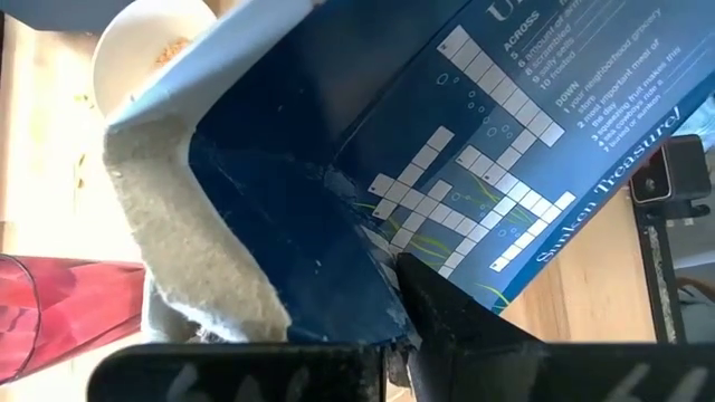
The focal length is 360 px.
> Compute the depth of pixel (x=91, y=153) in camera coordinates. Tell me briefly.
Around 42.7 centimeters.
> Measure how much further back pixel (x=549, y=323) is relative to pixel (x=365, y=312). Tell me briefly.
23.9 centimeters.
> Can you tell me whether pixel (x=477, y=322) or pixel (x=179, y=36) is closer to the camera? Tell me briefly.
Looks like pixel (x=477, y=322).
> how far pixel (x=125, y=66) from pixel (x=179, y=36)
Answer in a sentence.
I get 6.6 centimeters.
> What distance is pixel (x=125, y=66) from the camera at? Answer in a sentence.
It's roughly 37.9 centimeters from the lens.
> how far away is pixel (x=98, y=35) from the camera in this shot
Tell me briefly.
Close to 41.4 centimeters.
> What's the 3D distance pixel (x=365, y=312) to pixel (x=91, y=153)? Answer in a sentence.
They're about 48.9 centimeters apart.
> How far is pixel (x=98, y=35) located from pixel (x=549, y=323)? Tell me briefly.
roughly 56.2 centimeters
